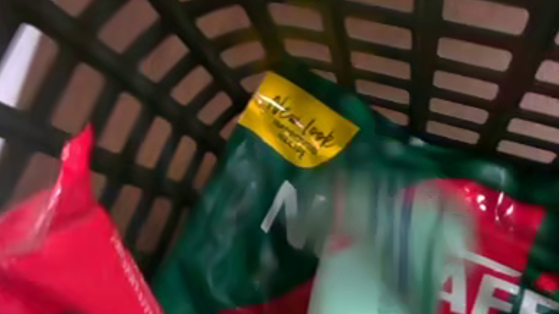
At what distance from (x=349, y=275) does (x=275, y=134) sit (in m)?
0.075

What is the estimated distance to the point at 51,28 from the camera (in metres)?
0.160

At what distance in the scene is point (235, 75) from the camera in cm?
23.0

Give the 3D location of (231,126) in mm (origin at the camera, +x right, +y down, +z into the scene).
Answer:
(-24, -16, 249)

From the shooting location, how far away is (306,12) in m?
0.180

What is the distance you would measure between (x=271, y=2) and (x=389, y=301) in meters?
0.123

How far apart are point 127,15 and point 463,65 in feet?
0.408

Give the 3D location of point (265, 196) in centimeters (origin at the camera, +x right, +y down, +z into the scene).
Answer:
(-0.6, 1.8, 21.5)

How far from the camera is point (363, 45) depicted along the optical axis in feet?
0.603

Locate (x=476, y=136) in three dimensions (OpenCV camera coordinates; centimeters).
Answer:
(9.3, -1.0, 21.4)

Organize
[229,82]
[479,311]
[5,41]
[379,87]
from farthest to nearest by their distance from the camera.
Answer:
[229,82]
[379,87]
[479,311]
[5,41]

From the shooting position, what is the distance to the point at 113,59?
0.182 metres

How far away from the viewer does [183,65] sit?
0.210 metres

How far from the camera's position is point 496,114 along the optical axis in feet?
0.633

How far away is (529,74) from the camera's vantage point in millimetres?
160

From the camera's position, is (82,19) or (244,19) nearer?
(82,19)

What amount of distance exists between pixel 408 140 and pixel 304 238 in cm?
6.8

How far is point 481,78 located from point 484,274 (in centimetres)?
7.8

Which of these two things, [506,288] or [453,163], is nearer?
[506,288]

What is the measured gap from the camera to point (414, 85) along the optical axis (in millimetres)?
198

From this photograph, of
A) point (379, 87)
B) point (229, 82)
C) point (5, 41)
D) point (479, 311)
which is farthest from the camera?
point (229, 82)

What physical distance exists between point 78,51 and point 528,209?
0.197 m

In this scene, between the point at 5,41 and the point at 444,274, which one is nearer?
the point at 5,41
